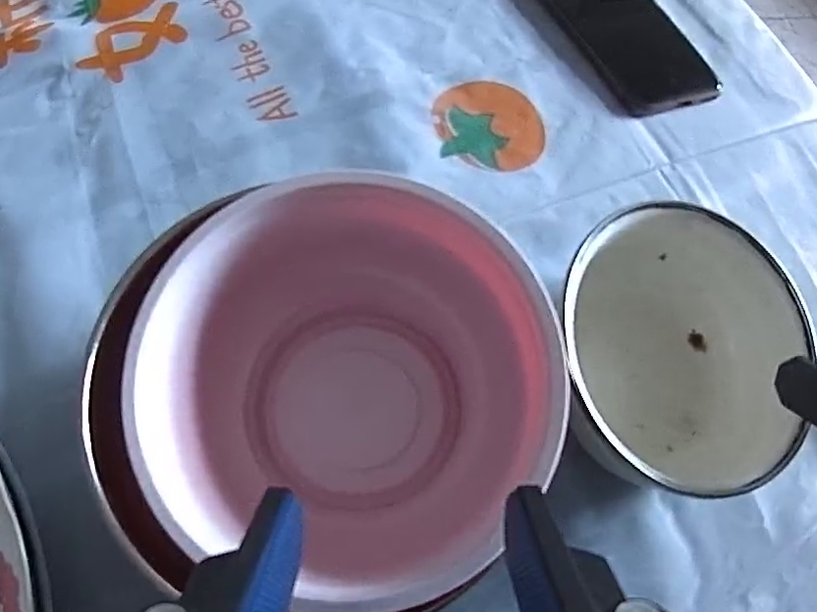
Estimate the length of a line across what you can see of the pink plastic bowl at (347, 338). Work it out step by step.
True size ≈ 11.5 cm
Opposite edges: (149, 292), (529, 483)
Size in pixels = √((529 − 149)² + (483 − 292)²) = 425 px
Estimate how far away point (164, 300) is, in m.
0.16
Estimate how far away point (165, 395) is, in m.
0.16
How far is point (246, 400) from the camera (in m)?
0.18
